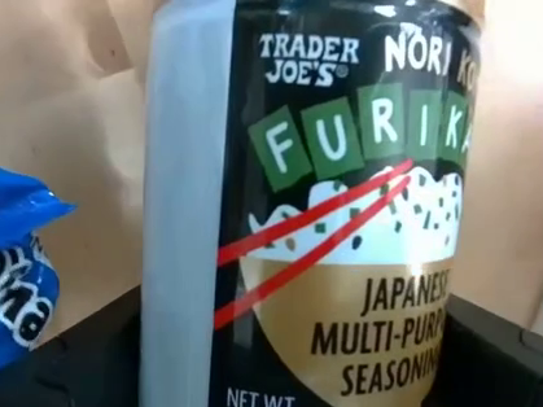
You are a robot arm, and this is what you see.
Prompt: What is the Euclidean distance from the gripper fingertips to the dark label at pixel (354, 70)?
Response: I'd put it at 7 cm.

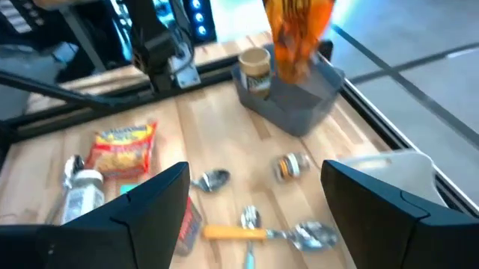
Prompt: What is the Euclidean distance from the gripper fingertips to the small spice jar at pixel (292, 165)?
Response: I'd put it at 29 cm.

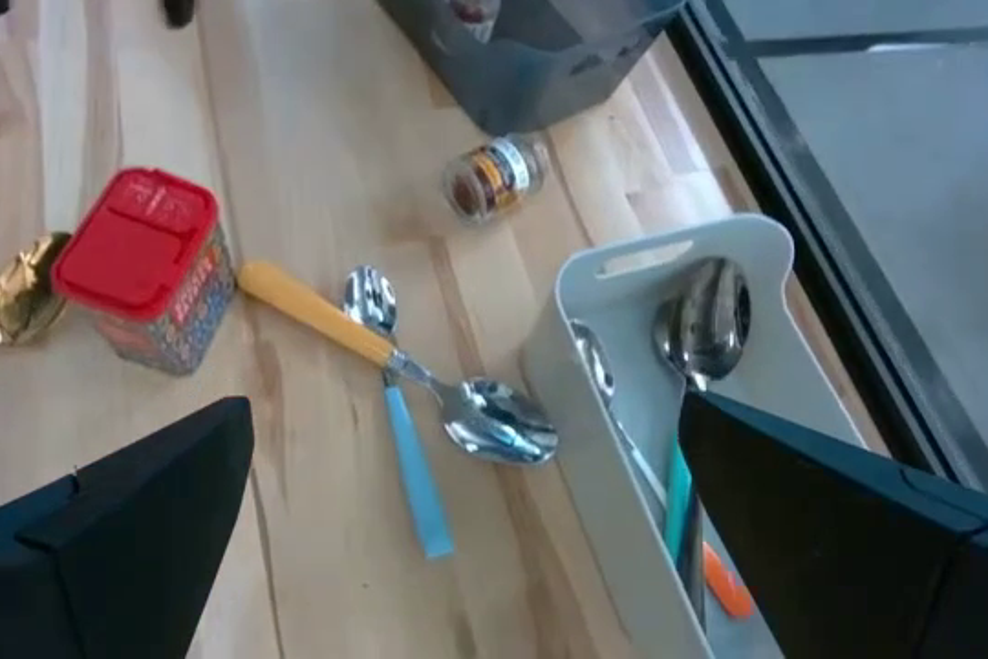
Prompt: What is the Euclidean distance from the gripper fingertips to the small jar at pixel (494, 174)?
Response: I'd put it at 25 cm.

